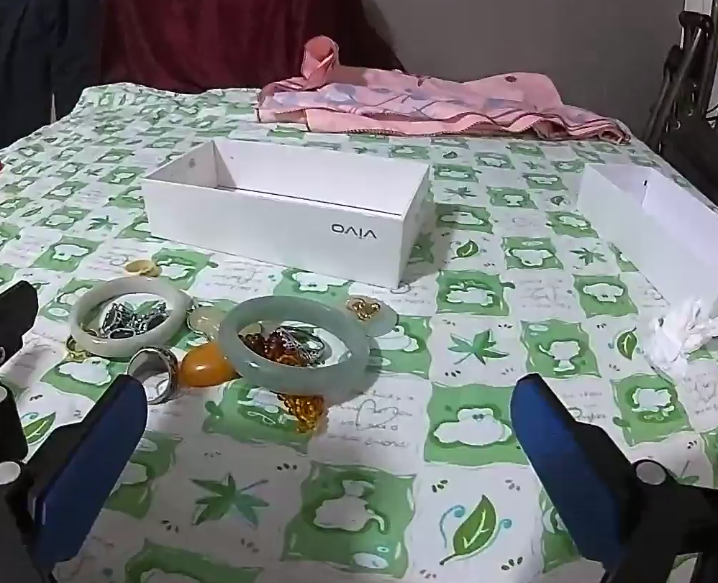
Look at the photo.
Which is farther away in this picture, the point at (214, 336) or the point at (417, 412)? the point at (214, 336)
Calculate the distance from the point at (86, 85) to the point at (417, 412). 38.6 in
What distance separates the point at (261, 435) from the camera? 6.8 in
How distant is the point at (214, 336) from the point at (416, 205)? 5.8 in
